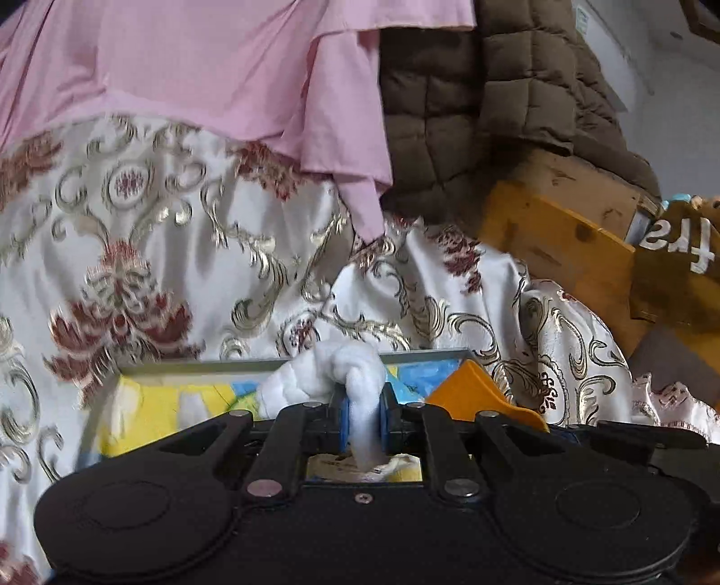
Prompt: Which has the larger distance to the camera, the point at [255, 340] or the point at [349, 200]?
Response: I'd go with the point at [349, 200].

Prompt: The point at [158, 350] is how far from the camera?
Response: 10.9 inches or so.

Prompt: depth of the point at [297, 84]
Response: 21.0 inches.

Prompt: Please compare the point at [272, 335] and the point at [234, 380] and say which is nearer to the camera.
Response: The point at [234, 380], I think.

Prompt: In this image, is the point at [368, 295] over 30 inches away from the camera?
Response: nope

Prompt: How far apart, point to point, are the point at [234, 380] and the point at [158, 350]?
Response: Close to 3.3 inches.

Prompt: How far off is the point at [255, 340] from the point at [297, 84]?
Response: I get 20.1 inches.

